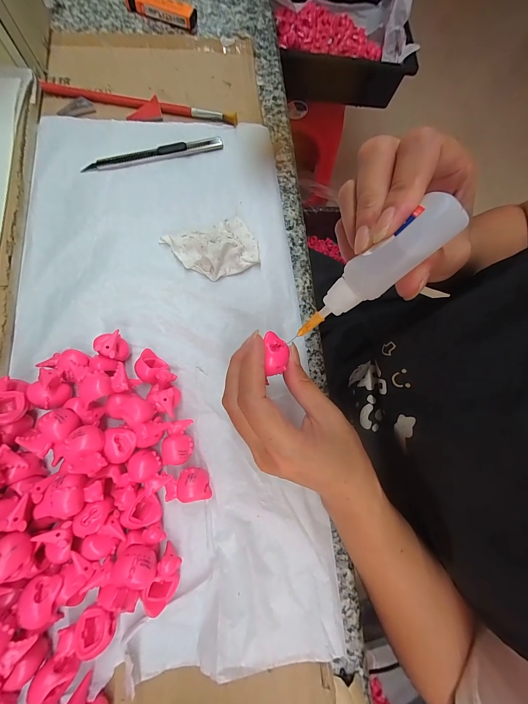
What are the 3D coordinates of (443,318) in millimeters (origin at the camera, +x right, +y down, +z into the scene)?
(136, -26, 203)

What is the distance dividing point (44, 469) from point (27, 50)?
38.3 cm

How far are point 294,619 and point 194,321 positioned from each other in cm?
23.6

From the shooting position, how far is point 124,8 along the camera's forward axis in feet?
1.052

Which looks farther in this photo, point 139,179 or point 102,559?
point 139,179

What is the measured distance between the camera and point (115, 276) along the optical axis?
23.1cm

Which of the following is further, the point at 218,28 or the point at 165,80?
the point at 218,28

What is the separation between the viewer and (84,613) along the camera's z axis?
175mm

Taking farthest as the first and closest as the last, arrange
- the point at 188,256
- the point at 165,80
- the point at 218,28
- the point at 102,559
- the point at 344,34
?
the point at 344,34 > the point at 218,28 > the point at 165,80 > the point at 188,256 > the point at 102,559

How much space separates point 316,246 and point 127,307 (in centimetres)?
97.6

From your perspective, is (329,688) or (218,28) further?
(218,28)

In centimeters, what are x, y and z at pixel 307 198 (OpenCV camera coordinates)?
(15.2, -53.9, 93.9)

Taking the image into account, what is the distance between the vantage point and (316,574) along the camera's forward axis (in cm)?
19.8

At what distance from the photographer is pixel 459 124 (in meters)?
1.306

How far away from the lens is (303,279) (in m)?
0.267

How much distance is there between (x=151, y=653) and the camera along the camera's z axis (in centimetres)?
18.0

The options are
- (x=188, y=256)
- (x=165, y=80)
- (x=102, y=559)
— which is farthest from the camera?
(x=165, y=80)

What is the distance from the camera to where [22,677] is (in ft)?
0.515

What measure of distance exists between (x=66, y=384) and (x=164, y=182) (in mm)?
205

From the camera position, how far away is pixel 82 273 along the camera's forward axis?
0.759ft

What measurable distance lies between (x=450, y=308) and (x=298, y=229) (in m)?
0.162

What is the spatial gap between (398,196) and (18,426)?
27.5cm

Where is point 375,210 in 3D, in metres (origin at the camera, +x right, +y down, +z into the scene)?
(0.053, -0.067, 0.126)
